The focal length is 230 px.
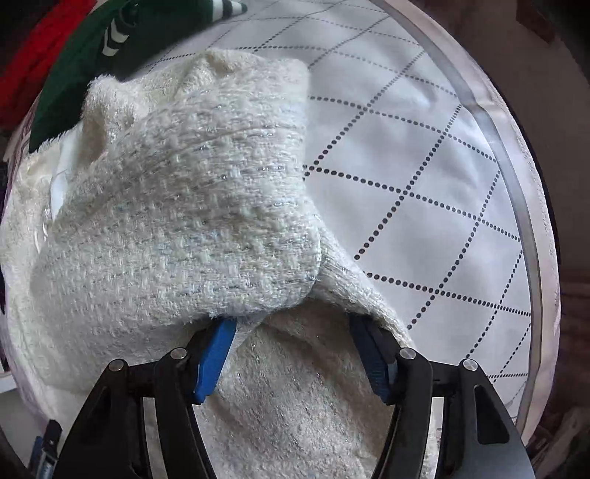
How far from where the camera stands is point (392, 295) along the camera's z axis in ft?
0.499

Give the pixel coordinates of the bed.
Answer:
(424, 166)
